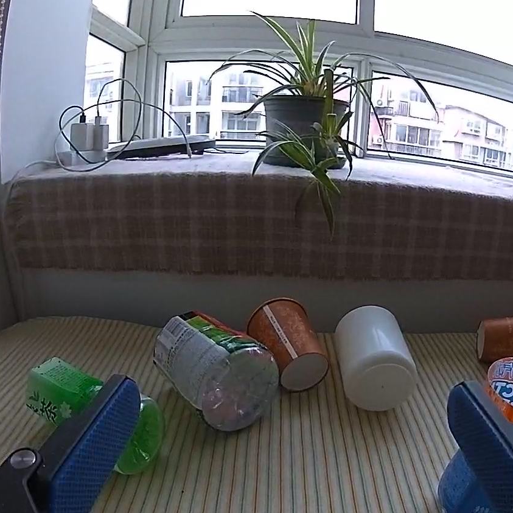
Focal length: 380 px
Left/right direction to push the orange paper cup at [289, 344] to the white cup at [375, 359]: right.
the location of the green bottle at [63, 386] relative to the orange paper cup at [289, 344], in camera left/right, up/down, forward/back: 17.6 cm to the left, 2.3 cm down and 10.4 cm back
